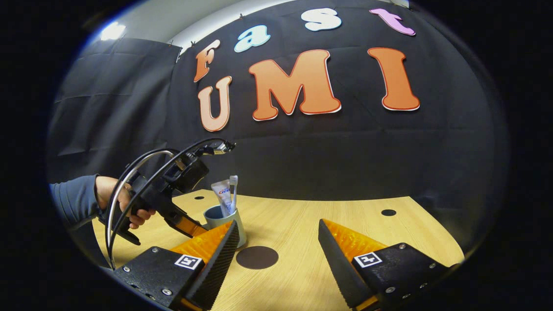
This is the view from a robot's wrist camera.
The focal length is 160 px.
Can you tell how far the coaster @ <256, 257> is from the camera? approx. 28.3 centimetres
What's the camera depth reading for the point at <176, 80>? approx. 81.4 centimetres
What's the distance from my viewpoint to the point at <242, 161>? approx. 75.0 centimetres
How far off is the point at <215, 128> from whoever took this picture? approx. 78.3 centimetres
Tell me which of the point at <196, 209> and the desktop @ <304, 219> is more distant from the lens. the point at <196, 209>
